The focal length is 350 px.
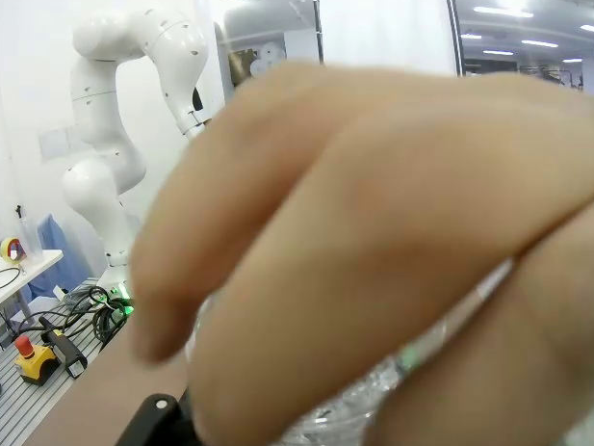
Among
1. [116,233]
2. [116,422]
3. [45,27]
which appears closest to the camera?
[116,422]

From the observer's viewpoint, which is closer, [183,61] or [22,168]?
[183,61]

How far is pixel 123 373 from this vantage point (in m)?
0.422

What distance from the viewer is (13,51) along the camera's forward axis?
156.4 centimetres

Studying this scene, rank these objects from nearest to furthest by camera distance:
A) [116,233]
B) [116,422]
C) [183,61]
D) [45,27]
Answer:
1. [116,422]
2. [183,61]
3. [116,233]
4. [45,27]

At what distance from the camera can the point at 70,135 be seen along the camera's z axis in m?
1.826

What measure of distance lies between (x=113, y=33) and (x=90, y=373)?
0.597m

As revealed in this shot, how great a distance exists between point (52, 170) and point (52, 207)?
269 mm

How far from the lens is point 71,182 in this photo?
62.5 cm

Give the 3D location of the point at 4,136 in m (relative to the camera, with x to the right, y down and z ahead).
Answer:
(-2.035, -0.633, 1.784)

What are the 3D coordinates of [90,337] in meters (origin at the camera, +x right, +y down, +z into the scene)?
(-0.469, 0.257, 0.675)

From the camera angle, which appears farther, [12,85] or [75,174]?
[12,85]

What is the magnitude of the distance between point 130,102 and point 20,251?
981 mm

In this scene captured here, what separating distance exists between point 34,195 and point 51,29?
114.2 cm

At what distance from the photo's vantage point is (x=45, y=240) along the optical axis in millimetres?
1764

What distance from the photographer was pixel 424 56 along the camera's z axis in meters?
1.832

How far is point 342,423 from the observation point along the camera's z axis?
0.303m

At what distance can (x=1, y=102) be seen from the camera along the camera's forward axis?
1682 millimetres

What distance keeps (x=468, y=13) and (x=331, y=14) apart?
284.9cm

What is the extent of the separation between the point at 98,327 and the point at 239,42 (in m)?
4.811

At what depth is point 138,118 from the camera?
64.51 inches

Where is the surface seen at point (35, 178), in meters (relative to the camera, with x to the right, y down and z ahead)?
(-1.798, -0.324, 1.935)

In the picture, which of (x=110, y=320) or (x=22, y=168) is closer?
(x=110, y=320)
